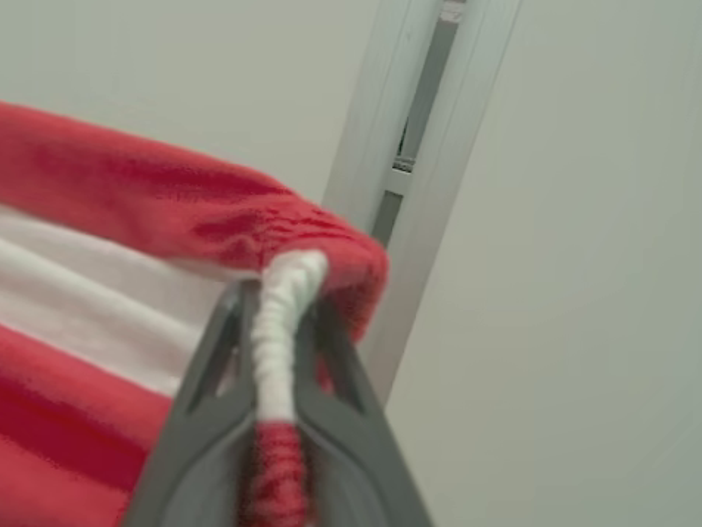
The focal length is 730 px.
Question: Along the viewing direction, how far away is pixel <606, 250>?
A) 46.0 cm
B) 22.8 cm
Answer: A

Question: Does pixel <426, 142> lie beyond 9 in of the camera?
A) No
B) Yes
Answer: B

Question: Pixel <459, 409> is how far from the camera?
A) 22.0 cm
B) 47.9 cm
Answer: B

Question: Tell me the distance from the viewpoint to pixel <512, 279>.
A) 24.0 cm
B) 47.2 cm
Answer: B

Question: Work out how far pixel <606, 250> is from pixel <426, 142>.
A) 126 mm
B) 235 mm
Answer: A

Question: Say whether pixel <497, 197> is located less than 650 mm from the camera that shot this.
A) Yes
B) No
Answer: A

